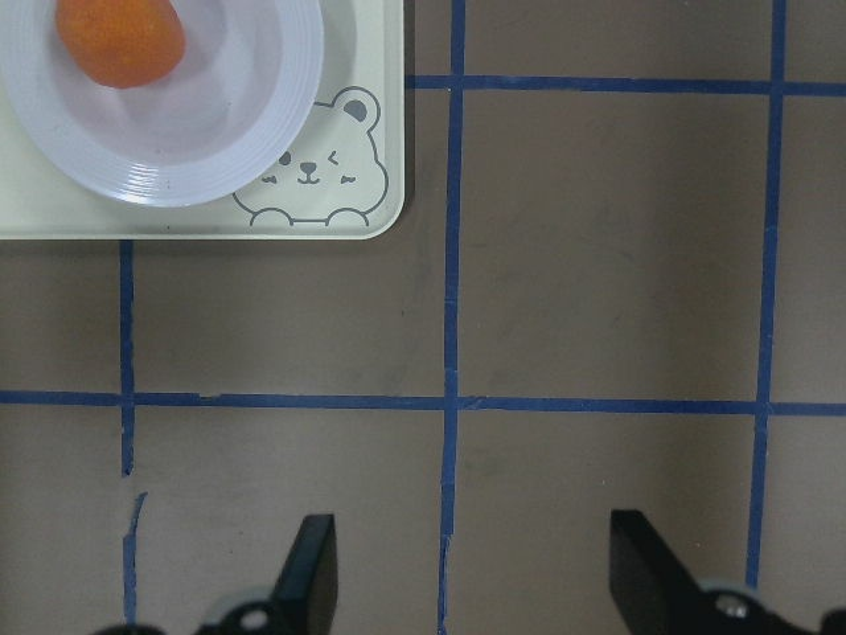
The tray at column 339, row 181 — how far ahead of the fingertips along the approach axis?
Answer: 31.0 cm
Before grasping the orange, what lateral and vertical alignment move is needed?
Answer: 20.0 cm left and 20.4 cm up
Which way and how far, horizontally and vertically, to line the fingers up with the tray?
Answer: 7.7 cm left and 12.5 cm up
Which side of the fingers is the plate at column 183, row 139 on, and how far over?
Answer: 19.1 cm left
Which vertical adjustment, up or down in the camera picture, aims the jaws straight at the plate?
Answer: Up
How far ahead of the fingertips is the orange, measured along the gripper's pointing direction?
Answer: 24.8 cm
